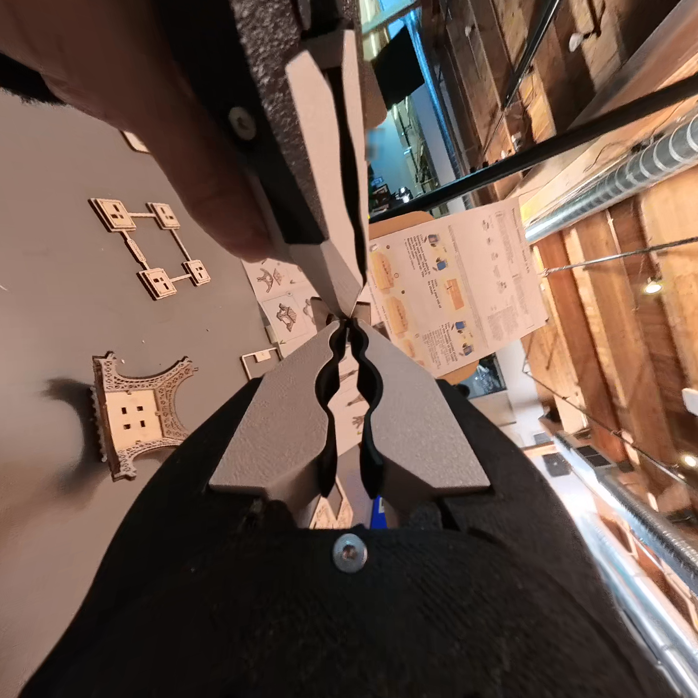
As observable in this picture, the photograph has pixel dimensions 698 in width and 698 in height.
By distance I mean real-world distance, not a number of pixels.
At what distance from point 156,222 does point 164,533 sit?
0.31m

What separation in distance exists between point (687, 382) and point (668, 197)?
215.7 cm

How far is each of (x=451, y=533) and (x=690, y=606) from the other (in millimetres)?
7276

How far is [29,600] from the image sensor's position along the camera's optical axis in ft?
0.44

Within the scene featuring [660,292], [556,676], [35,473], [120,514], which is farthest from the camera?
[660,292]

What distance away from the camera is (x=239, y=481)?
0.211 feet

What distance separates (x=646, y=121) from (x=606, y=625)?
344.6 cm

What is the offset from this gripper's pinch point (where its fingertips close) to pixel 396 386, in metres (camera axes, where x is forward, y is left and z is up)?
(-0.061, -0.015, -0.026)

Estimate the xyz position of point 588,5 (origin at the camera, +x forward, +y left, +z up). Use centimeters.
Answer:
(295.5, -242.0, 346.9)

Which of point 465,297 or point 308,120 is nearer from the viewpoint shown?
point 308,120

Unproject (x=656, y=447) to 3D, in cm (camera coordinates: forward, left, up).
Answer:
(393.0, -412.0, -132.4)

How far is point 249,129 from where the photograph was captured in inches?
2.40

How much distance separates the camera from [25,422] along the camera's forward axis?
152 millimetres

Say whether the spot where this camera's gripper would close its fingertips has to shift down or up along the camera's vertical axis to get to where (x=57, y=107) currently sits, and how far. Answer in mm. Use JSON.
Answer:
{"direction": "up", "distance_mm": 170}

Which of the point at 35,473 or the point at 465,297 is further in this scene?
the point at 465,297

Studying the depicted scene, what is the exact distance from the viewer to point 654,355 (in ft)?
12.15

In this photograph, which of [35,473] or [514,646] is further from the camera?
[35,473]

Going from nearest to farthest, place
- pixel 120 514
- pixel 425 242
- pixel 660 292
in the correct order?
pixel 120 514, pixel 425 242, pixel 660 292

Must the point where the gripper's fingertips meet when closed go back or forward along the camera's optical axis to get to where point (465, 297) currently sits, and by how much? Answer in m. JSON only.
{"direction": "forward", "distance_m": 0.435}

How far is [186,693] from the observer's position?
3.7 centimetres

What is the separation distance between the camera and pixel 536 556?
53 millimetres

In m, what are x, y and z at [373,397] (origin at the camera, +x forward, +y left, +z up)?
(0.100, -0.008, -0.016)

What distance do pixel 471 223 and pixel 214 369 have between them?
559mm

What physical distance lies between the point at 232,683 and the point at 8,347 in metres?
0.21

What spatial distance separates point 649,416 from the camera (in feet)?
12.76

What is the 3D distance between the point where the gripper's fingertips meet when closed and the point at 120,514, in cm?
18.2

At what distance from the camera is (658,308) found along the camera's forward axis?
3403 mm
